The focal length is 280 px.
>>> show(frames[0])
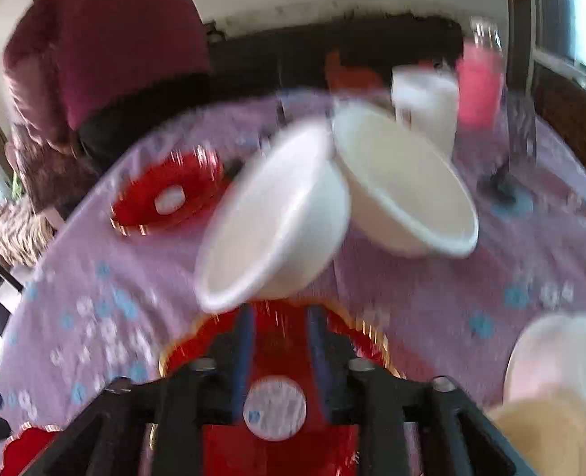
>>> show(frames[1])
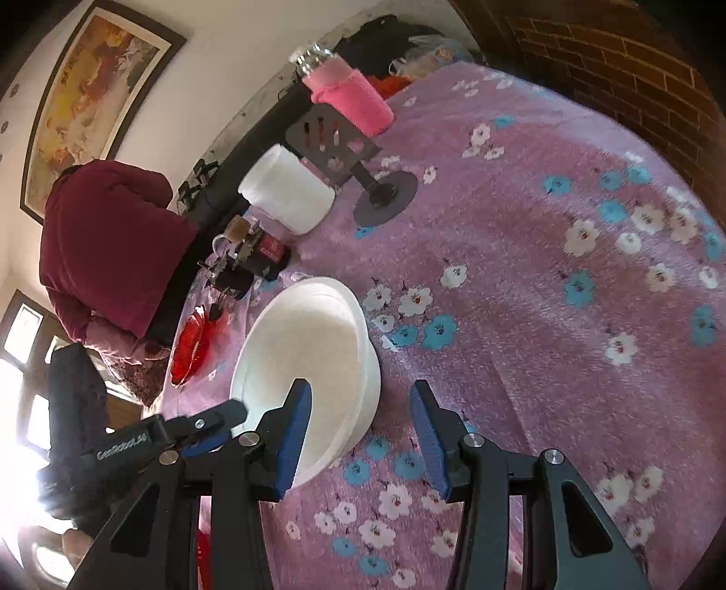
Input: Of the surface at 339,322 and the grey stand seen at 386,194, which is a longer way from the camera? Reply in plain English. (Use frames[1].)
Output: Between the surface at 339,322 and the grey stand seen at 386,194, the one lying at greater depth is the grey stand seen at 386,194.
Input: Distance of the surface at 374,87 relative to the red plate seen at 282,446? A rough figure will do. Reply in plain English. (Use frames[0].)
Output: The segment joining the red plate seen at 282,446 and the surface at 374,87 has a length of 44 inches.
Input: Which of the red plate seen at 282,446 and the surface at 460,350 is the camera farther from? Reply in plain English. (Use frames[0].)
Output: Comparing the surface at 460,350 and the red plate seen at 282,446, the more distant object is the surface at 460,350.
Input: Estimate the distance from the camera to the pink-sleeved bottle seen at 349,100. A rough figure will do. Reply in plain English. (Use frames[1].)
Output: From the lens, the pink-sleeved bottle seen at 349,100 is about 12 inches away.
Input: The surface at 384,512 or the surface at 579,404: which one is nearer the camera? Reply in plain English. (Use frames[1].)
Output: Depth-wise, of the surface at 384,512 and the surface at 579,404, the nearer is the surface at 579,404.
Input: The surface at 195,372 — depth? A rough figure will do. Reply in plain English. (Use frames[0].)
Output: The surface at 195,372 appears at a camera distance of 3 inches.
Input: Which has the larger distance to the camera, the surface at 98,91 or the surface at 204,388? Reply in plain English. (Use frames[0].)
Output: As for the surface at 98,91 and the surface at 204,388, the farther away is the surface at 98,91.
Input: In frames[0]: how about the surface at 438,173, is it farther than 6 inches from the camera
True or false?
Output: true
